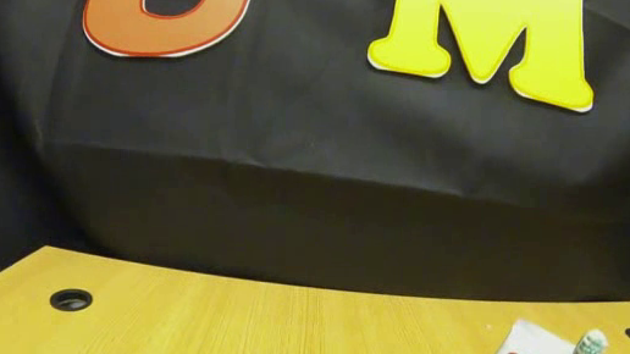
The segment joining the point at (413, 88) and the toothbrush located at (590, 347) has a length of 417 millimeters.
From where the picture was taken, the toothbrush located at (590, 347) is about 135 millimeters away.
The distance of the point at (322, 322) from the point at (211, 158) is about 261 millimeters.
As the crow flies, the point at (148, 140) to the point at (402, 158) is 323 millimeters.
